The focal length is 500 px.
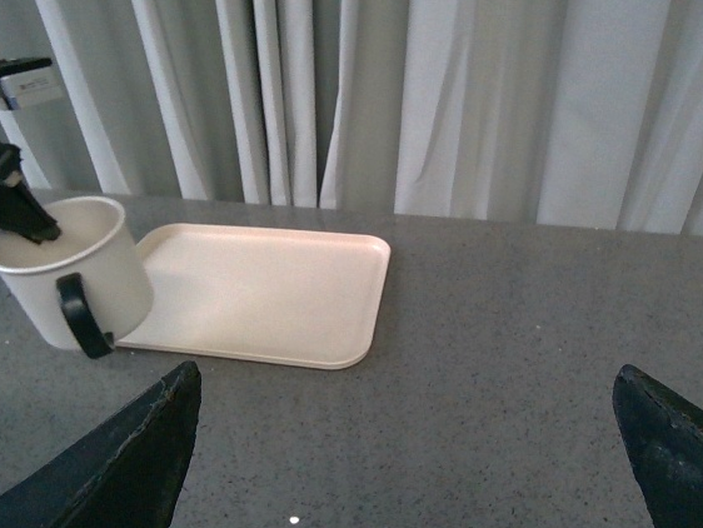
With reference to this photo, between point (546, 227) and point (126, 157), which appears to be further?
point (126, 157)

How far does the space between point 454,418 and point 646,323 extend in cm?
23.8

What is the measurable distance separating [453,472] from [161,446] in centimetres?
30.7

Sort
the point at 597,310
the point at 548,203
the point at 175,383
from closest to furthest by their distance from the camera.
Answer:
the point at 175,383 → the point at 597,310 → the point at 548,203

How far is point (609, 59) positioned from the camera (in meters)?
0.511

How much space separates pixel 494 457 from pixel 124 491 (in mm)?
334

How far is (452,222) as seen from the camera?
26.55 inches

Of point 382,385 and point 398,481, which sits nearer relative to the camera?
point 398,481

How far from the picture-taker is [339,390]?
41.7 centimetres

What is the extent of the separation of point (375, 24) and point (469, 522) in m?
0.510

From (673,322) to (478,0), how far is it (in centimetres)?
38.0

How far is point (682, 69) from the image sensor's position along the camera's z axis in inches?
19.84

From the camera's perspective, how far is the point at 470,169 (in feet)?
2.067

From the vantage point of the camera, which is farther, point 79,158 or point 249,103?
point 79,158

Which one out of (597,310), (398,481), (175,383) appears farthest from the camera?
(597,310)

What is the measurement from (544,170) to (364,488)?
0.450m

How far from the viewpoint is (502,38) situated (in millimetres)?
532

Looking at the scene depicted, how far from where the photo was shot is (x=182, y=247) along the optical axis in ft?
2.067

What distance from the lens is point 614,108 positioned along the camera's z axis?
53.7 centimetres

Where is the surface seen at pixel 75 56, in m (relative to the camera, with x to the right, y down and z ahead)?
(-0.357, -0.268, 0.652)

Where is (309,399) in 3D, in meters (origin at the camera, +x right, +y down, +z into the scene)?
(-0.034, 0.112, 0.410)

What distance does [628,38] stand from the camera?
1.621ft

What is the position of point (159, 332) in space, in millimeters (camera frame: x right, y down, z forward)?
(-186, 67, 489)
